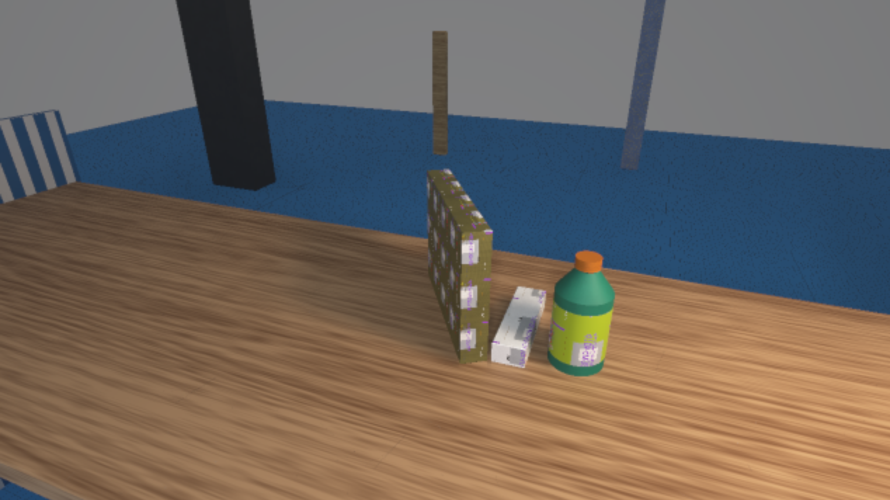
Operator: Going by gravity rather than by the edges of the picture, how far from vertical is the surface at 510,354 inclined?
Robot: about 1°
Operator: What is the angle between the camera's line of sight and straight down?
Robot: about 64°
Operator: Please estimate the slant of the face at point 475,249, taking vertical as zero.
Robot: about 0°
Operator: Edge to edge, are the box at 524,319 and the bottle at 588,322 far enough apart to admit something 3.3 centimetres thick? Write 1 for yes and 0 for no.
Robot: 0
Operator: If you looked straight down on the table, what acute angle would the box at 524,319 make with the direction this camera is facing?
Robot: about 19°
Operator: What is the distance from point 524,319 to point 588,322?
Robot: about 11.1 centimetres
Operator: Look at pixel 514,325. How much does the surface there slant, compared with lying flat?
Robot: about 0°
